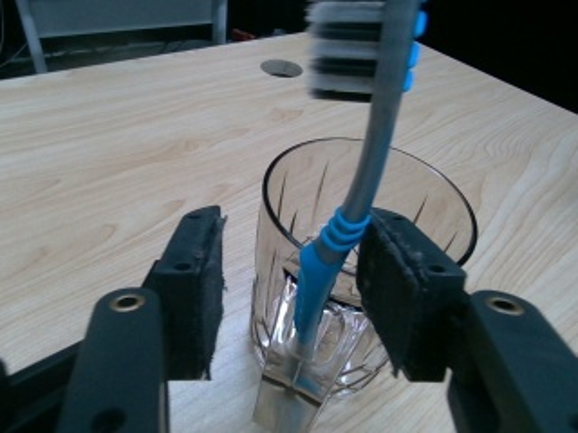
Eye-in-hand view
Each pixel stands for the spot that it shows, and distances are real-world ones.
Pixel (309, 340) to pixel (270, 100), how far? Roughly is fine.
Answer: 33 cm
how far away is pixel (291, 65) from pixel (149, 221)
Roughly is fine.
Answer: 30 cm
Checking: how far is pixel (457, 345) from pixel (351, 329)? Roughly is fine.
Answer: 5 cm
How far away does pixel (270, 100) sit from the point where this was shot? Roughly is fine.
Answer: 40 cm
